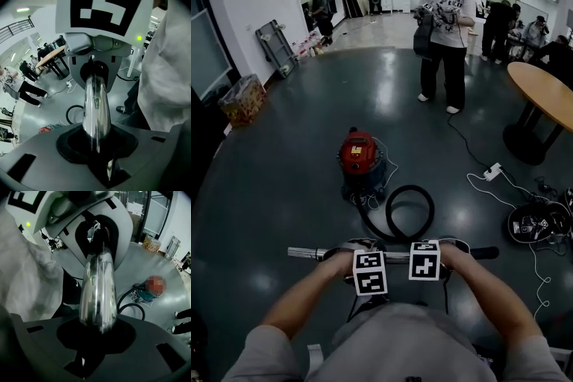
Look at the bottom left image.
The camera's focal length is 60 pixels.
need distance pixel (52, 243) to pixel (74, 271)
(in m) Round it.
The Euclidean distance from pixel (52, 243) to pixel (74, 271) measures 1.8 m.

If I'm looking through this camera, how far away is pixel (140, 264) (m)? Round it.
From the look of it, pixel (140, 264) is 1.2 m from the camera.

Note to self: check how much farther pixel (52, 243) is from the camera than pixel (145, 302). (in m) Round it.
The camera's distance to pixel (52, 243) is greater than its distance to pixel (145, 302) by 0.8 m.

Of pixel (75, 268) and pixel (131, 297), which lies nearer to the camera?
Of the two, pixel (75, 268) and pixel (131, 297), the one nearest the camera is pixel (131, 297).

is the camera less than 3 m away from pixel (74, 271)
Yep.

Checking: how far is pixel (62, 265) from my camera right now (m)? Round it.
Pixel (62, 265) is at a depth of 1.4 m.

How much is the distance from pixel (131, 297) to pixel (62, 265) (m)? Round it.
The Euclidean distance from pixel (131, 297) to pixel (62, 265) measures 1.8 m.

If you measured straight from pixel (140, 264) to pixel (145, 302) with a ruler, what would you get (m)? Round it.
Going straight from pixel (140, 264) to pixel (145, 302) covers 1.0 m.

